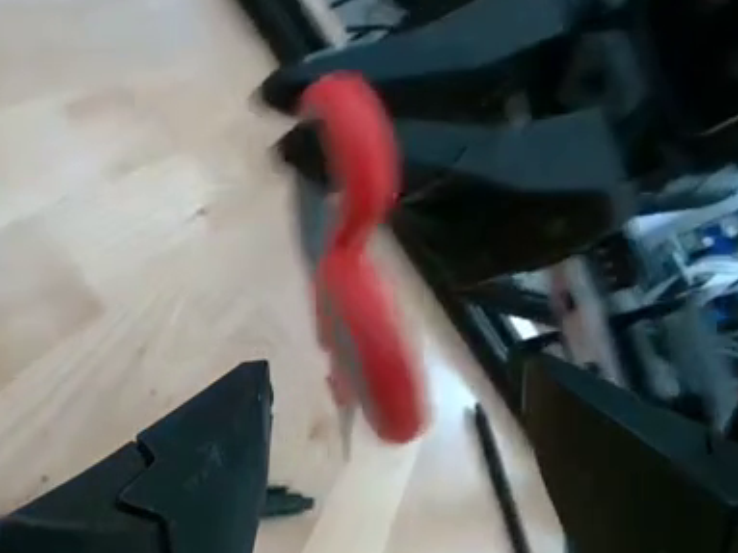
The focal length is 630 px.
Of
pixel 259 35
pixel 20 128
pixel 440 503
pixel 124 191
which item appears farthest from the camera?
pixel 259 35

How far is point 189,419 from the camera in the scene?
0.08 meters

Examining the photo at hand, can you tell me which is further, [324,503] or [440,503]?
[440,503]

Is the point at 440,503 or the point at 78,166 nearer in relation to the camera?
the point at 78,166

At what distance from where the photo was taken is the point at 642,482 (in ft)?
0.24

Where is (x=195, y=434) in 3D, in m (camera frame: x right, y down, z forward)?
(-0.021, 0.019, 0.075)

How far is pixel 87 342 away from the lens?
0.783 feet

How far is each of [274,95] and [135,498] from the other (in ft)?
0.30

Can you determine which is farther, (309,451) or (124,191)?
(309,451)

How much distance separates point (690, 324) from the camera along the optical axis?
0.507 ft

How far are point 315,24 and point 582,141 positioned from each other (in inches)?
17.09

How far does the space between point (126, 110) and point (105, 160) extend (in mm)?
41

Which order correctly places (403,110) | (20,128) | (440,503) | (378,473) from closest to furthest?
(403,110) < (20,128) < (378,473) < (440,503)

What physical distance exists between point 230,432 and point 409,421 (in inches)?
1.48

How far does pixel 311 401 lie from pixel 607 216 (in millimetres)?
223

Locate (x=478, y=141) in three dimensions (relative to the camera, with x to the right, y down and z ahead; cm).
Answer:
(2.5, -3.1, 14.3)

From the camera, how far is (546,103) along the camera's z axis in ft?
0.56

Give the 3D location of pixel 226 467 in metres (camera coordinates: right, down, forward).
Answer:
(-0.018, 0.024, 0.077)

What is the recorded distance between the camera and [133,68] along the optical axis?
33.4 cm

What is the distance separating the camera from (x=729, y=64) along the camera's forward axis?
15.3 cm

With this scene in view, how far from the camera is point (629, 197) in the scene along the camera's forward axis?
144 millimetres

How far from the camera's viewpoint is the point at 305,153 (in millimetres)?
130

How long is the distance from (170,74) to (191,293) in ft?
0.48
